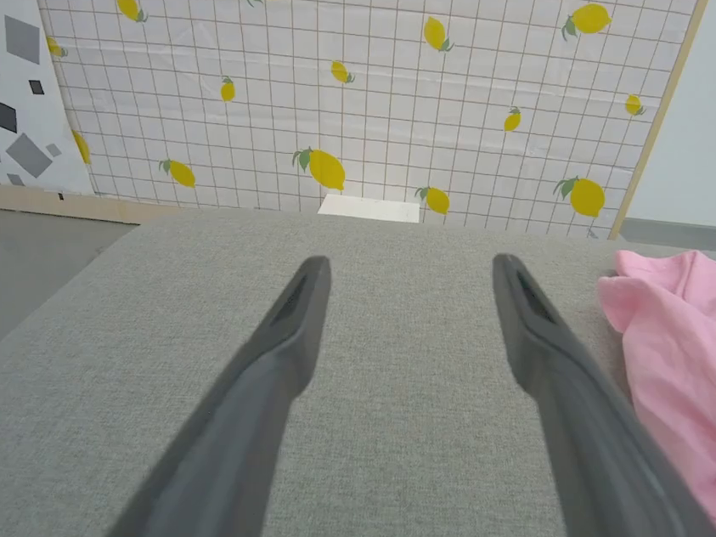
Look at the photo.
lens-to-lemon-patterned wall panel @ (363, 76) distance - 76.4 centimetres
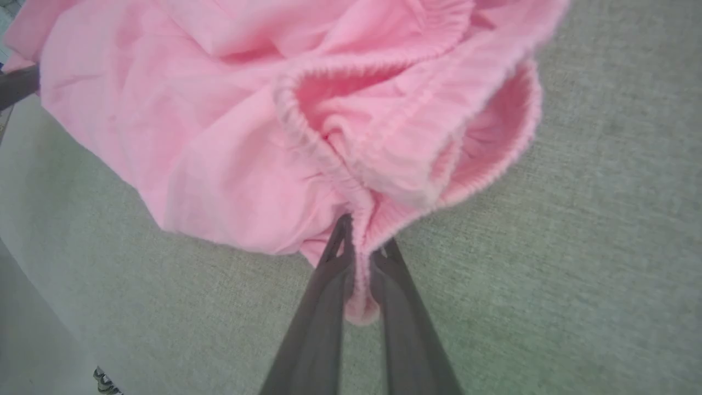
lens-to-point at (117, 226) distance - 18.4 centimetres
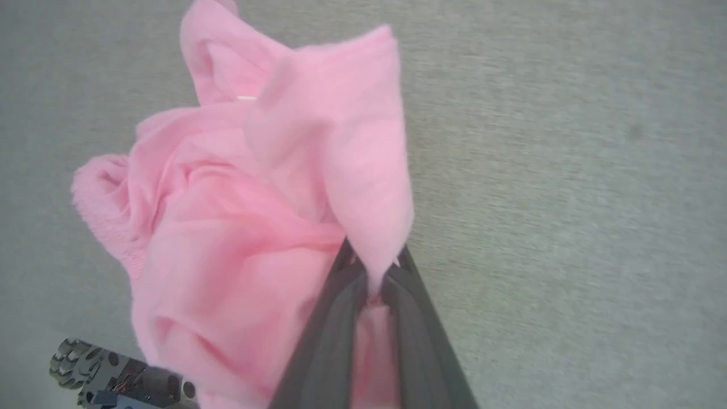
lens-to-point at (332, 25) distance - 15.1 centimetres
